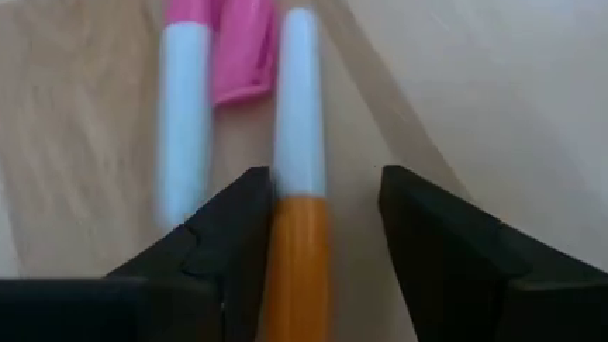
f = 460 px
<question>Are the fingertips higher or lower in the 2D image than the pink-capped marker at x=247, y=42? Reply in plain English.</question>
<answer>In the 2D image, the fingertips appear lower than the pink-capped marker at x=247, y=42.</answer>
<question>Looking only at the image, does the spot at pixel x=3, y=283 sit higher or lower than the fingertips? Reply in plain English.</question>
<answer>In the image, the spot at pixel x=3, y=283 appears lower than the fingertips.</answer>
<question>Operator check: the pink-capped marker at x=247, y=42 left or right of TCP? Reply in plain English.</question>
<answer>The pink-capped marker at x=247, y=42? left.</answer>
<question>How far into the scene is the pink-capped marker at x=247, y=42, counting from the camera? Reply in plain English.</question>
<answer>114 millimetres.</answer>
